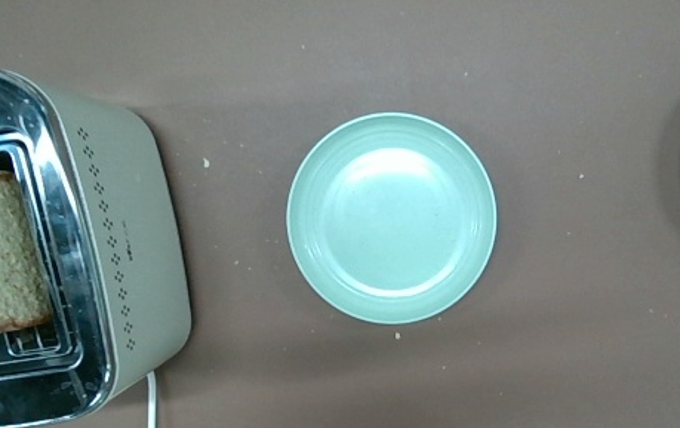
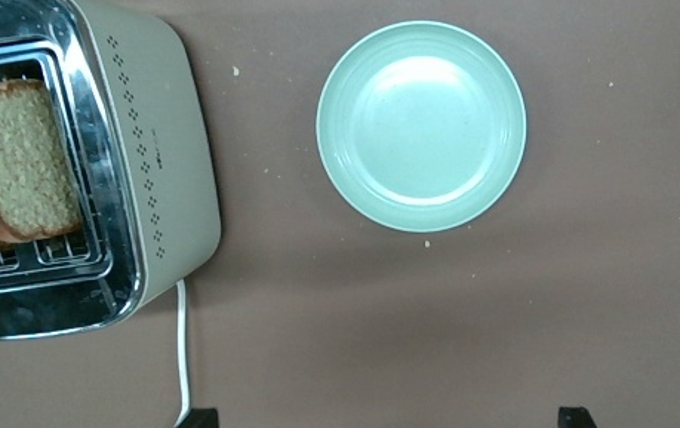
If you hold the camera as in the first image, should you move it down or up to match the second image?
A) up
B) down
B
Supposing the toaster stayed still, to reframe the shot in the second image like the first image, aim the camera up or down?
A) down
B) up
B
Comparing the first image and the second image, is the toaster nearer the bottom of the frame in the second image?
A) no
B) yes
A
